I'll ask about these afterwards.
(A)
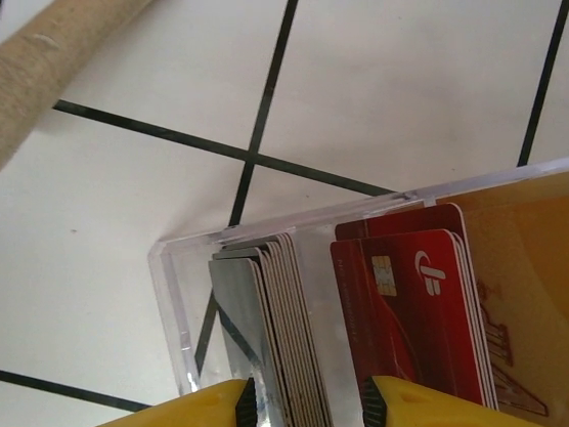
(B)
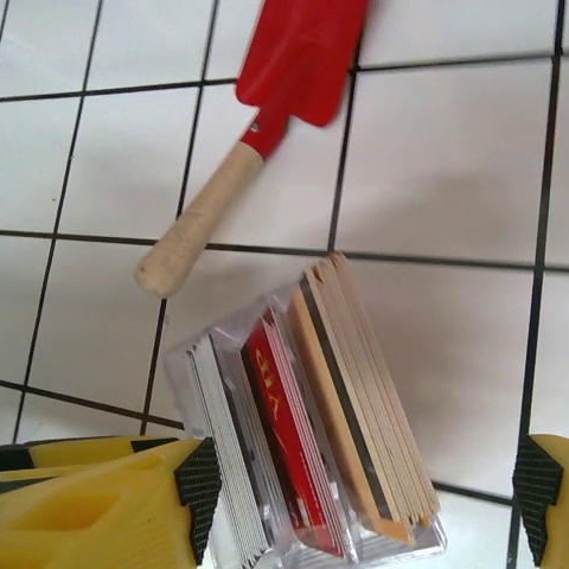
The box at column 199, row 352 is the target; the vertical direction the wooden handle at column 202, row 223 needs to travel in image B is down.
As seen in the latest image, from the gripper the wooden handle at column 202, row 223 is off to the left.
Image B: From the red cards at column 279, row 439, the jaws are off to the right as seen in the photo.
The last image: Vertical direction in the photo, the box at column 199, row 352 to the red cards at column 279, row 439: down.
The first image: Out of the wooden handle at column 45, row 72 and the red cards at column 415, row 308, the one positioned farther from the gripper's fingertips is the wooden handle.
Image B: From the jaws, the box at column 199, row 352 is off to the left as seen in the photo.
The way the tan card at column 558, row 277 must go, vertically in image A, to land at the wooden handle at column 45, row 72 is up.
